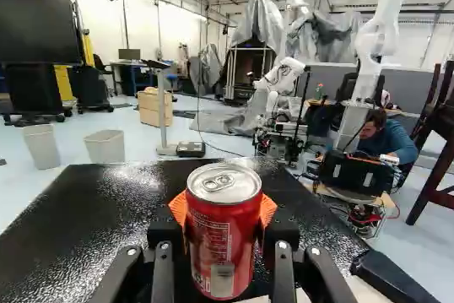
Q1. How far does the can at <231, 240> extend at its longest?
A) 5 in
B) 13 in
C) 3 in
D) 8 in
A1. A

Q2. Judging by the image, how wide do you think the can at <231, 240> is? No need to be exact.
A2. 2 in

